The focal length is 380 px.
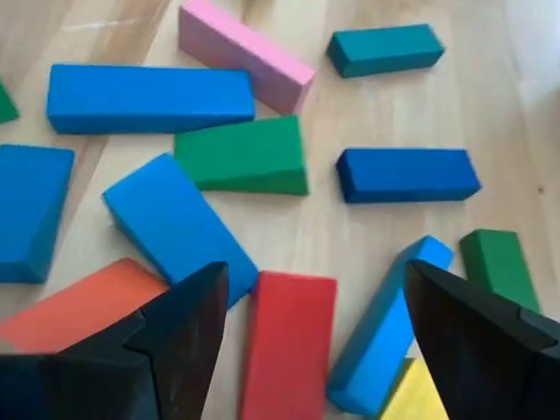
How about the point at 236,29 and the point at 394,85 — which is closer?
the point at 236,29

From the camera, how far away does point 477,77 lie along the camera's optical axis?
0.25m

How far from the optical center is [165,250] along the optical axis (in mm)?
141

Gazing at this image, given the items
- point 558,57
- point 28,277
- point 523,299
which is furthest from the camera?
point 558,57

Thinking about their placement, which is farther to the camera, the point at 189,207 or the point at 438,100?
the point at 438,100

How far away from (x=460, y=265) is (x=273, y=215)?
95 millimetres

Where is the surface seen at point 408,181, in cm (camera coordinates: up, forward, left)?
(1.4, 18.3, -6.2)

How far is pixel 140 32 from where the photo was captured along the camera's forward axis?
20.4 cm

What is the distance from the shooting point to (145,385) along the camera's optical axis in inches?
2.24

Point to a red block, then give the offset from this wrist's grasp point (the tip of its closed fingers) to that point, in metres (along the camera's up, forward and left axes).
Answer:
(287,342), offset (-0.028, 0.024, 0.008)

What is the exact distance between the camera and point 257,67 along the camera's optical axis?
0.18m

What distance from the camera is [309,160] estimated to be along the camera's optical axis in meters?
0.19

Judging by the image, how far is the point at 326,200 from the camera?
18.4 cm

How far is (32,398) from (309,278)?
0.11 meters

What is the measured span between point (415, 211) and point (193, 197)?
0.11 metres

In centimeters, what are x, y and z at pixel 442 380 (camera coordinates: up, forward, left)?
(-3.8, 8.3, -3.6)

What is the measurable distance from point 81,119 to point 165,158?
48mm

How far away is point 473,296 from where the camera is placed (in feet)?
0.27
